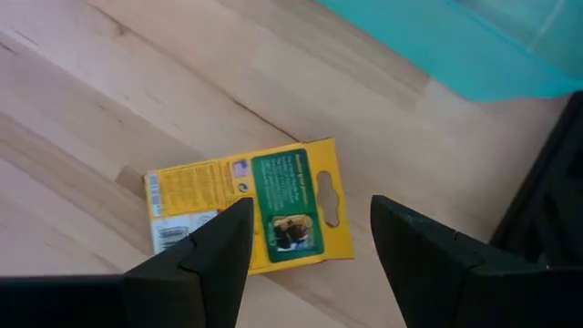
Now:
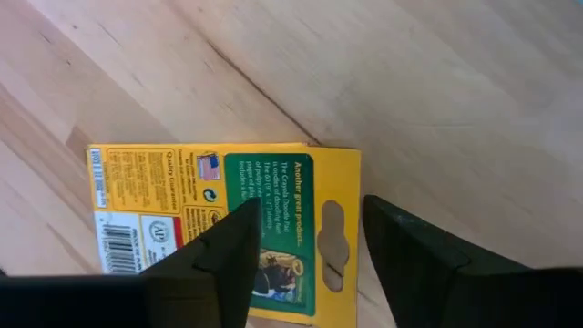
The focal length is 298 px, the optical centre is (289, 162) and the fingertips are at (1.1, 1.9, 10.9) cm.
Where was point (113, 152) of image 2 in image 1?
[167, 173]
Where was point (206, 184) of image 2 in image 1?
[239, 180]
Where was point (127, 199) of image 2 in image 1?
[180, 205]
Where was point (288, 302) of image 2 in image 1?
[305, 249]
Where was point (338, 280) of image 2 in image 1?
[335, 218]
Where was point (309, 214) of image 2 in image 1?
[309, 184]
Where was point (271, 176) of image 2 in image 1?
[282, 166]
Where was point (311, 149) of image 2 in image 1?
[304, 145]
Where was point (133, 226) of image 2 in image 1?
[184, 225]
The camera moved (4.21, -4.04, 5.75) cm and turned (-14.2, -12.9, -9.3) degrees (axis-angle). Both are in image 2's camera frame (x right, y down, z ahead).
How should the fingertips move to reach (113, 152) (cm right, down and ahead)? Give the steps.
Same point in image 1: (167, 173)
Lens distortion: small
Corrected for the turn = (167, 173) rotated by (14.2, 12.9, 9.3) degrees = (243, 86)
Parallax in x = 243 - 113 = 130 px
Pixels from centre = 243 - 289 = -46 px
Depth = (focal length * move right - pixels from centre * move ahead) / parallax = (298 * 4.21 - (-46) * 5.75) / 130 = (1254.58 - (-264.5)) / 130 = 1519.08 / 130 = 11.7 cm
Right of the camera ≈ -7.1 cm
Down from the camera ≈ -0.4 cm
From the fingertips = (right, down, depth) - fingertips = (-7.1, -0.4, 11.7) - (1.1, 1.9, 10.9) = (-8.2, -2.3, 0.8) cm
Would the fingertips close on that exact spot? no
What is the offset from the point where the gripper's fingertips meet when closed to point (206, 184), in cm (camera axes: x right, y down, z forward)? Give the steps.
Same point in image 1: (239, 180)
Lens distortion: small
Corrected for the turn = (239, 180) rotated by (14.2, 12.9, 9.3) degrees = (310, 103)
Parallax in x = 310 - 206 = 104 px
Pixels from centre = 310 - 289 = 21 px
Depth = (focal length * move right - pixels from centre * move ahead) / parallax = (298 * 4.21 - 21 * 5.75) / 104 = (1254.58 - 120.75) / 104 = 1133.83 / 104 = 10.9 cm
Right of the camera = (x - centre x) * depth / focal length = (206 - 289) * 10.9 / 298 = -3.0 cm
Down from the camera = (y - centre y) * depth / focal length = (184 - 162) * 10.9 / 298 = 0.8 cm
From the fingertips = (right, down, depth) - fingertips = (-3.0, 0.8, 10.9) - (1.1, 1.9, 10.9) = (-4.1, -1.1, 0.0) cm
Would the fingertips close on that exact spot? maybe
